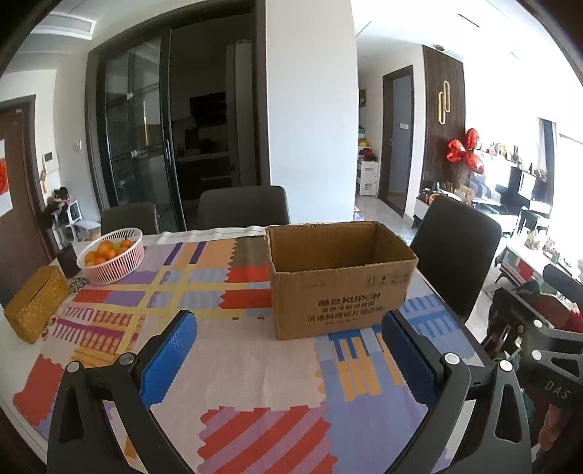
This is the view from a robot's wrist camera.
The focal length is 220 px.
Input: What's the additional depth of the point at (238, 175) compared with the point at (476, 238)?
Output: Approximately 108.7 centimetres
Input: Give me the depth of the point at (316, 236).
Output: Approximately 43.6 centimetres
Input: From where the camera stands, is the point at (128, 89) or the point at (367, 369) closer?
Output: The point at (367, 369)
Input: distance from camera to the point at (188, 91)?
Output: Approximately 142.7 centimetres
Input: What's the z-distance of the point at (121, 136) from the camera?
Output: Approximately 129.2 centimetres
